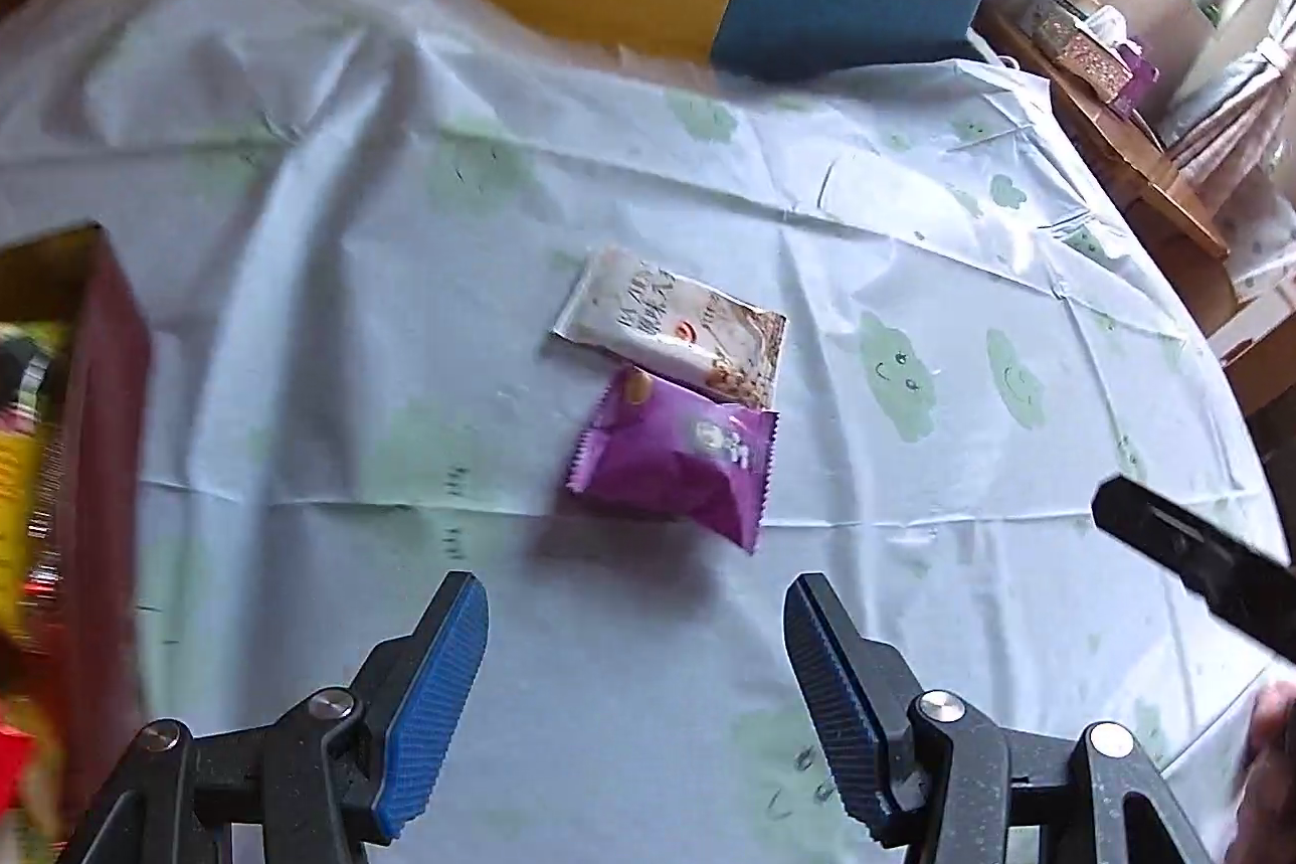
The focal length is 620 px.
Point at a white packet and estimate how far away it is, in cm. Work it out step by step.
Location: (662, 321)
Opposite edges: (576, 287), (777, 367)
Size in the image = sqrt((777 - 576)^2 + (367 - 287)^2) = 216 px
Physical size: about 8.4 cm
Depth = focal length * physical size / size in the image = 620 * 8.4 / 216 = 24.1 cm
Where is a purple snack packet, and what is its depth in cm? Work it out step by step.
Location: (662, 448)
Opposite edges: (590, 425), (766, 484)
Size in the image = sqrt((766 - 590)^2 + (484 - 425)^2) = 186 px
Physical size: about 5.9 cm
Depth = focal length * physical size / size in the image = 620 * 5.9 / 186 = 19.7 cm
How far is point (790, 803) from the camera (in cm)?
16.6
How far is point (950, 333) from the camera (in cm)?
30.5
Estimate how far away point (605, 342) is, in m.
0.22
